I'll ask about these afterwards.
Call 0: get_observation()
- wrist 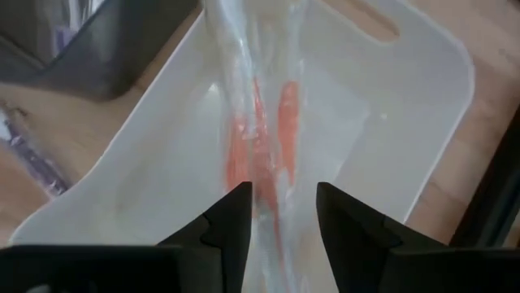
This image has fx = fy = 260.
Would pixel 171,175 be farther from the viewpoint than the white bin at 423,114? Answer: No.
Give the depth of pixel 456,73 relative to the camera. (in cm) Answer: 21.9
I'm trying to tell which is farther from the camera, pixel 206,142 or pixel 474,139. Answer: pixel 474,139
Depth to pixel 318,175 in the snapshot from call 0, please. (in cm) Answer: 19.8
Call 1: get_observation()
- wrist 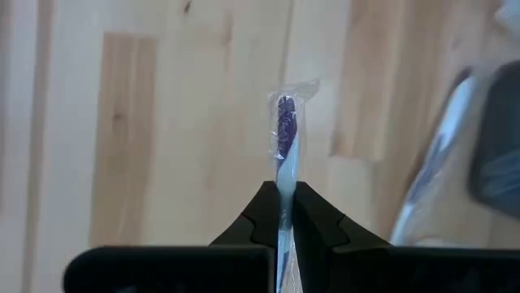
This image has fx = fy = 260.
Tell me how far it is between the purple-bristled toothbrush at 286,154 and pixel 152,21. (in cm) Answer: 15.1
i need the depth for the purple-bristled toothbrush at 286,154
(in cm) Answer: 10.7
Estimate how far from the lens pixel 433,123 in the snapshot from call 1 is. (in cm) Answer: 21.7
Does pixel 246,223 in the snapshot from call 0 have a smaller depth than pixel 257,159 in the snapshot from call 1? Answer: Yes.
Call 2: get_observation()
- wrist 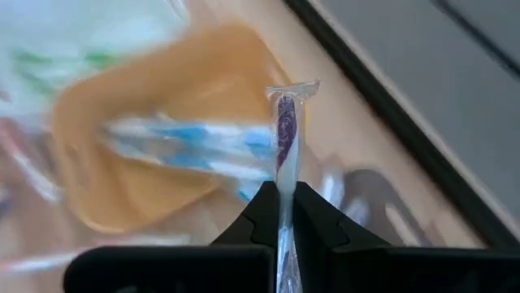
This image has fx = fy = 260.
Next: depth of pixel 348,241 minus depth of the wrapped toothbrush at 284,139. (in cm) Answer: -4.8
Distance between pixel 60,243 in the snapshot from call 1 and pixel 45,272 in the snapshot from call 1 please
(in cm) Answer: 2.4
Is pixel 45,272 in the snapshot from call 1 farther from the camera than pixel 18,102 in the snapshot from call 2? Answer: No.
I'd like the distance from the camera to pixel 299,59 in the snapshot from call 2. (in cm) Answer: 34.1
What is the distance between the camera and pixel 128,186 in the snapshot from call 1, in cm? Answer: 19.5
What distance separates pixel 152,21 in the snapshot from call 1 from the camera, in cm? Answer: 18.8
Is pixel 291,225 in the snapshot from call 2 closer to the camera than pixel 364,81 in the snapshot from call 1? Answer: Yes.
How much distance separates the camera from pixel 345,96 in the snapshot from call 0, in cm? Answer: 20.3
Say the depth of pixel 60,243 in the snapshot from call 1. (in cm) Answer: 19.4
